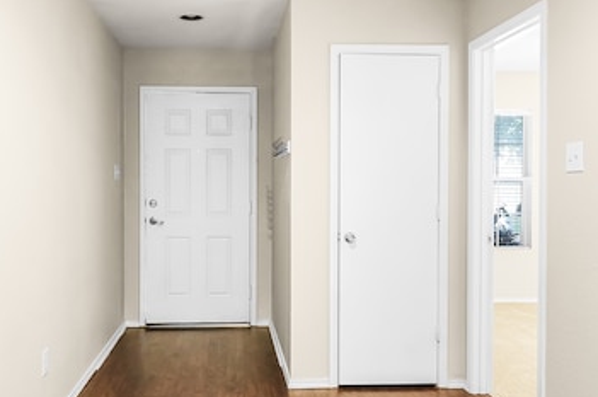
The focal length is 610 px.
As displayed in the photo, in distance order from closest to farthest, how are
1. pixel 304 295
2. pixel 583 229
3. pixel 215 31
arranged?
1. pixel 583 229
2. pixel 304 295
3. pixel 215 31

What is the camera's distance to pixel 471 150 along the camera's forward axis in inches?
150

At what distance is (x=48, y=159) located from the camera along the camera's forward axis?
2.93 metres

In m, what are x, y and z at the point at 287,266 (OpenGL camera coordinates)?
(-0.08, -0.44, -3.95)

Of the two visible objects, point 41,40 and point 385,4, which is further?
point 385,4

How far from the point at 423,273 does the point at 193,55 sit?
283 centimetres

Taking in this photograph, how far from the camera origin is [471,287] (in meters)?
3.81

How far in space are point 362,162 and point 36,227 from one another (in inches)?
76.4

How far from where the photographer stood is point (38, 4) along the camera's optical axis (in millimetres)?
2742

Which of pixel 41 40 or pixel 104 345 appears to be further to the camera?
pixel 104 345

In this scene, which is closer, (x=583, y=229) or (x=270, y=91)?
(x=583, y=229)

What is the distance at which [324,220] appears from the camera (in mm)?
3765

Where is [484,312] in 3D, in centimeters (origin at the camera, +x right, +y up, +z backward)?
(110, -68, -377)

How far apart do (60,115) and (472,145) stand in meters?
2.39

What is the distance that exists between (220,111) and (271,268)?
57.3 inches

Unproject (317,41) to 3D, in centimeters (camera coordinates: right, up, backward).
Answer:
(11, 95, -373)

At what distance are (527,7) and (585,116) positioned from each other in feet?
2.45

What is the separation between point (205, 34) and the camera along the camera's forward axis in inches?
187

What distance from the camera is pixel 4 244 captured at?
232 cm

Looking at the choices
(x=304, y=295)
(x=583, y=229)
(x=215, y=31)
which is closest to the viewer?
(x=583, y=229)

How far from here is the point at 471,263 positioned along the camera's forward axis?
381cm

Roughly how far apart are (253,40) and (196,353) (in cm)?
251

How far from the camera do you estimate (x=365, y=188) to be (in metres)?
3.80
